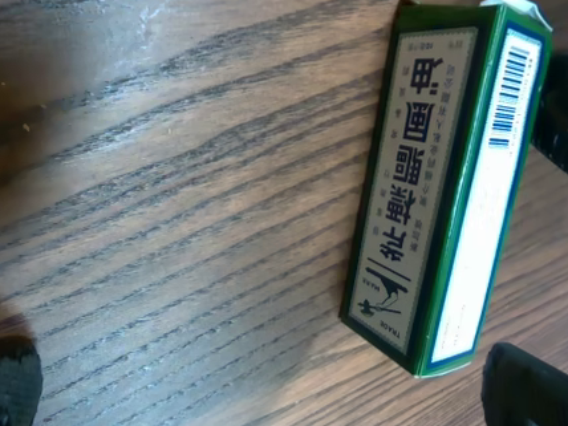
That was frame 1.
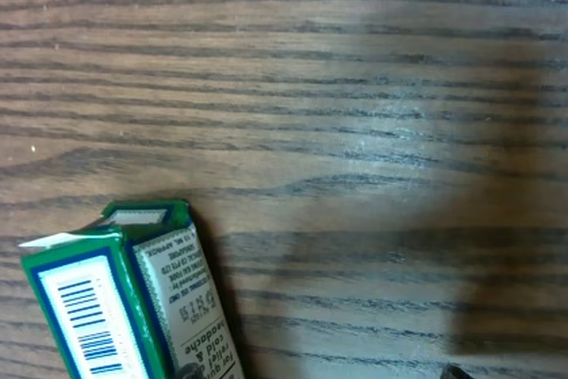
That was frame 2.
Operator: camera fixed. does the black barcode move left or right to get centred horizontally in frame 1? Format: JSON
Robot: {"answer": "left"}
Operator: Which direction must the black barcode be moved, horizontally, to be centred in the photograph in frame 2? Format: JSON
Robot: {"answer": "right"}
